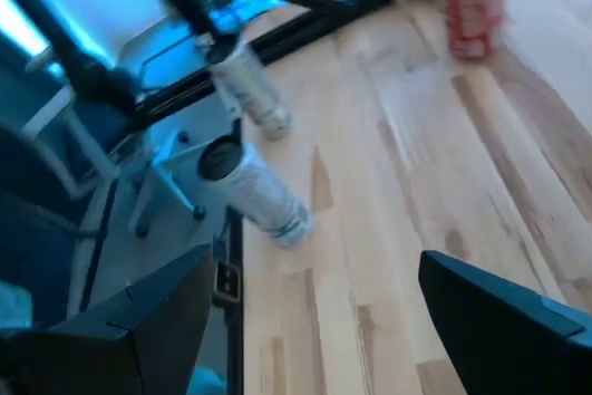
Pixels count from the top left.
Query: Euclidean distance, fingertips → the red cola can (centimeters)? Just the number.
Result: 44.6
